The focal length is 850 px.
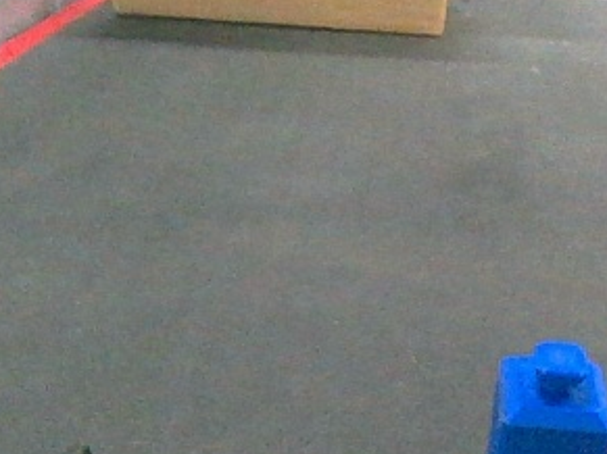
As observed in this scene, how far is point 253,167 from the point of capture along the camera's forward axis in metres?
0.752

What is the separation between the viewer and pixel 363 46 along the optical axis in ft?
3.674

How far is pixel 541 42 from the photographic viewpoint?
115.9 cm

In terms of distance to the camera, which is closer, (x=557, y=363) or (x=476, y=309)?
(x=557, y=363)

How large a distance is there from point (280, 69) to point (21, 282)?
1.698 ft

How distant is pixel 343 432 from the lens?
429mm

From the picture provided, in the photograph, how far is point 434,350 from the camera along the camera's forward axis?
495mm

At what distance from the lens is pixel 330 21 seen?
1.182 metres

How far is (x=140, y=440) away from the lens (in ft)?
1.407

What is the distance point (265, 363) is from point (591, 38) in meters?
0.899

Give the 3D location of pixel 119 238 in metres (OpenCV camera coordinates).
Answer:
(-0.131, 0.010, 0.631)

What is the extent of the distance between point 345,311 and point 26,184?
0.325 m

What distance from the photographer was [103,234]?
2.094 feet

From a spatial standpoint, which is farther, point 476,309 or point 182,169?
point 182,169

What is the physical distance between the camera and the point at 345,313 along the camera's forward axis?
53.4 centimetres

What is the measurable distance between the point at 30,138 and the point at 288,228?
301mm

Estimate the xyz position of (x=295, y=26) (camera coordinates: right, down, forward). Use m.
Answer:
(-0.008, -0.277, 1.202)

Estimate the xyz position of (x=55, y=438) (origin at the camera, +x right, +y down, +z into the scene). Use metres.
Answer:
(-0.124, 0.108, 0.433)

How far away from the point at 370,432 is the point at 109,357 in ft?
0.535

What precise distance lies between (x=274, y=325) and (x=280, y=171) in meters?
0.249

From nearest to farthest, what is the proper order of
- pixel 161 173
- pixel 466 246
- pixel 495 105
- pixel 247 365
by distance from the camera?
pixel 247 365
pixel 466 246
pixel 161 173
pixel 495 105

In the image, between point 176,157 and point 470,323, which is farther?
point 176,157

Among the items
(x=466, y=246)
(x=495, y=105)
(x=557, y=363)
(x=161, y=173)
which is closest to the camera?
(x=557, y=363)
